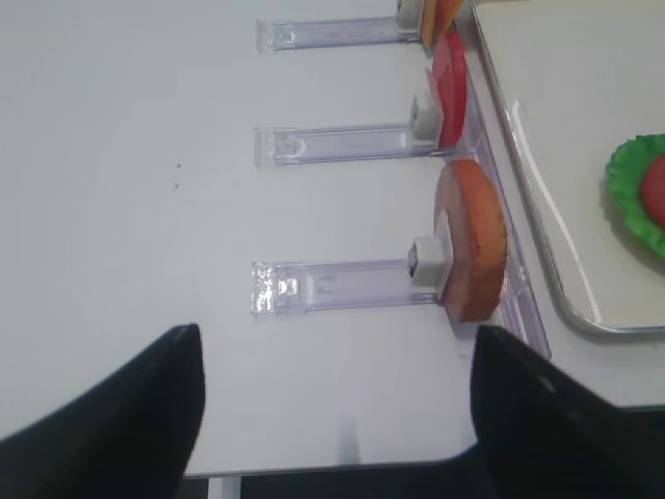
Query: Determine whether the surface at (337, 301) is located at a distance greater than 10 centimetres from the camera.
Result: Yep.
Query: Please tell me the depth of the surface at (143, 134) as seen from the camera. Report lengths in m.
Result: Looks like 0.424 metres.
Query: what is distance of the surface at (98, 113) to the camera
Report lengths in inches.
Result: Depth: 17.2 inches.
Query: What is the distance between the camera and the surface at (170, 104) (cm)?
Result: Close to 44.2 centimetres.
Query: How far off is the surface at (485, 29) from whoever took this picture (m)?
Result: Somewhere near 0.483 metres.
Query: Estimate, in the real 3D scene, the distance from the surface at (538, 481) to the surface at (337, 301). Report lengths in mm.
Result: About 257 millimetres apart.
